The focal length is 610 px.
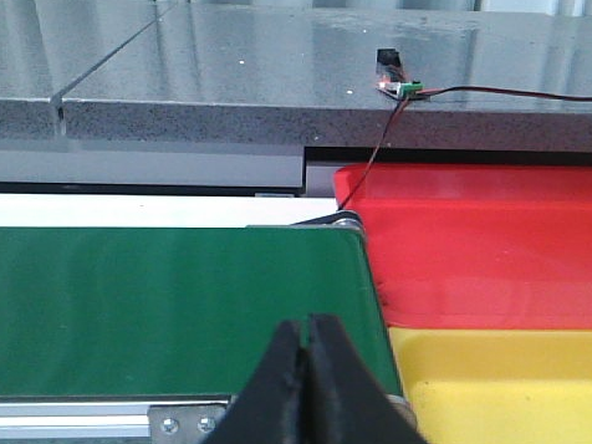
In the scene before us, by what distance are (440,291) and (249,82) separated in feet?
0.970

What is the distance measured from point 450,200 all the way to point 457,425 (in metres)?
0.288

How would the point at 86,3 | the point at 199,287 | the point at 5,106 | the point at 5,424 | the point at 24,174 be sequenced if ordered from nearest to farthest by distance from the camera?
the point at 5,424
the point at 199,287
the point at 5,106
the point at 24,174
the point at 86,3

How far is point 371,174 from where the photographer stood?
23.10 inches

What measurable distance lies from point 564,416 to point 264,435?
327mm

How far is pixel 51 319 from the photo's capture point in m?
0.311

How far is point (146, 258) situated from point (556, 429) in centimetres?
24.9

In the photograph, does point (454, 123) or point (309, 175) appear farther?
point (309, 175)

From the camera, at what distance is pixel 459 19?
1.017 metres

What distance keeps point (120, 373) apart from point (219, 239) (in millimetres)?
122

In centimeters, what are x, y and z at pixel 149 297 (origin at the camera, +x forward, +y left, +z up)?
(32.9, 7.8, -4.0)

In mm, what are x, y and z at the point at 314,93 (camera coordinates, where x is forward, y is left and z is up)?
(590, -18, 124)

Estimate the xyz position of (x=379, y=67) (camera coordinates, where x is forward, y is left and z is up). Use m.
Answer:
(0.680, -0.094, 0.173)

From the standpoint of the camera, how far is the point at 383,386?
27.3 cm

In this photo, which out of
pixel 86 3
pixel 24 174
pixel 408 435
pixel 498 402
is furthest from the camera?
pixel 86 3

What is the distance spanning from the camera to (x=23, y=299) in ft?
1.066

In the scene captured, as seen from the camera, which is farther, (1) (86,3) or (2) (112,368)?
(1) (86,3)

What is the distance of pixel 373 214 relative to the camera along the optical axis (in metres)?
0.575

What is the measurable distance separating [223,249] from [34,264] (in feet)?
0.350

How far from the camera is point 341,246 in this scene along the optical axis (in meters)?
0.378

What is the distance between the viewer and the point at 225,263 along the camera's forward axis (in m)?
0.359

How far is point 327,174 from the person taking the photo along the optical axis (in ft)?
1.964

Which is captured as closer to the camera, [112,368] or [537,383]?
[112,368]
